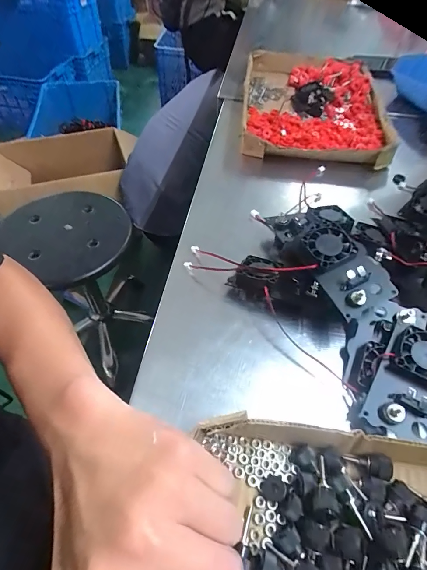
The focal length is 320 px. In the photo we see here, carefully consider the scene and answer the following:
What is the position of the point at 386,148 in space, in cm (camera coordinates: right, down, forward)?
(22.2, -17.4, 40.7)

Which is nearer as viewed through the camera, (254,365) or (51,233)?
(254,365)

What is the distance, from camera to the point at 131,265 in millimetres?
1199

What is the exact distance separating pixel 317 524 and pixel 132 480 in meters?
0.12

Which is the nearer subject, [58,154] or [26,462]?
[26,462]

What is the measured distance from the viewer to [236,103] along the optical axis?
0.56 m

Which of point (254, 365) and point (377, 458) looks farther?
point (254, 365)

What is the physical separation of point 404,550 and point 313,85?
0.57 metres

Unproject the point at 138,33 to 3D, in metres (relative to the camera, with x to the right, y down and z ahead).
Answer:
(-0.511, -1.719, 2.182)

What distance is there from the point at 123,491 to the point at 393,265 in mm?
303

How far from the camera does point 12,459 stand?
0.35 meters

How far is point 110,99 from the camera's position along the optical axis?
162.9 cm

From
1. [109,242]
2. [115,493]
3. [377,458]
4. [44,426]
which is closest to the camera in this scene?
[115,493]

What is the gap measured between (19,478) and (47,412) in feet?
0.78

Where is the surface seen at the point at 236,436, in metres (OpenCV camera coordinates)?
(0.017, 0.112, 0.235)

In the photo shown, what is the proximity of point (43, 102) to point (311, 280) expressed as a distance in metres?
1.88

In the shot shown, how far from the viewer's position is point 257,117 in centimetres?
51.0

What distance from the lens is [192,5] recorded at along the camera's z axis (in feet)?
3.72

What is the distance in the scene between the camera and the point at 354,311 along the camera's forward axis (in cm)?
26.7

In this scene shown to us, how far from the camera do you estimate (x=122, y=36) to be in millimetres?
2082

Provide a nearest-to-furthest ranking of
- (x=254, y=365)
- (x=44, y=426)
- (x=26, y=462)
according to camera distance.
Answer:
(x=44, y=426), (x=254, y=365), (x=26, y=462)

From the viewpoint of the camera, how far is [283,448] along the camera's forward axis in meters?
0.23

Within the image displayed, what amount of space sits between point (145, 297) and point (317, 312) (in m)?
1.01
